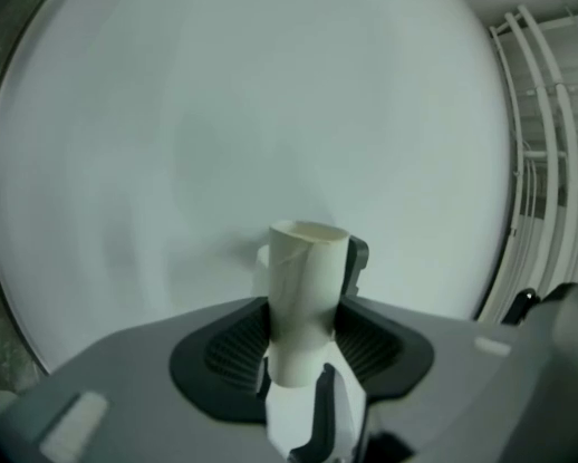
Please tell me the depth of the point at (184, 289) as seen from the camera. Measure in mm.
around 241 mm
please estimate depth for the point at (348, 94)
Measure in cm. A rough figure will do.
around 21 cm
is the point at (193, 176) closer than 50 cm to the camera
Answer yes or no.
yes
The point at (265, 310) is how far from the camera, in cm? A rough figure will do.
around 10 cm
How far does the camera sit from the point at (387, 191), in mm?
around 268 mm
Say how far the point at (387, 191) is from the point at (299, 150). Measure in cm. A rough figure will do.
around 17 cm
